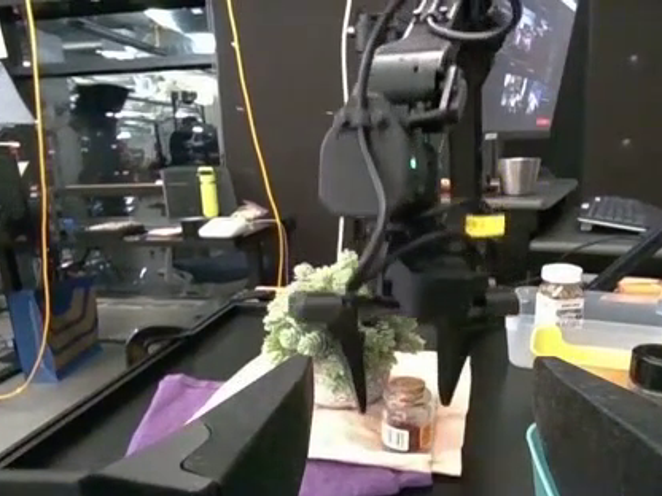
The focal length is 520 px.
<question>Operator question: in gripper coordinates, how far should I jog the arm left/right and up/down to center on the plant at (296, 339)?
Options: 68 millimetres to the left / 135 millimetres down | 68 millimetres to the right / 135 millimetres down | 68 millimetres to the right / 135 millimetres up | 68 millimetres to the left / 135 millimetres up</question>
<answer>68 millimetres to the left / 135 millimetres down</answer>
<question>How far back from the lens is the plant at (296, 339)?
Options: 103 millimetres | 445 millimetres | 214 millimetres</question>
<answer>445 millimetres</answer>
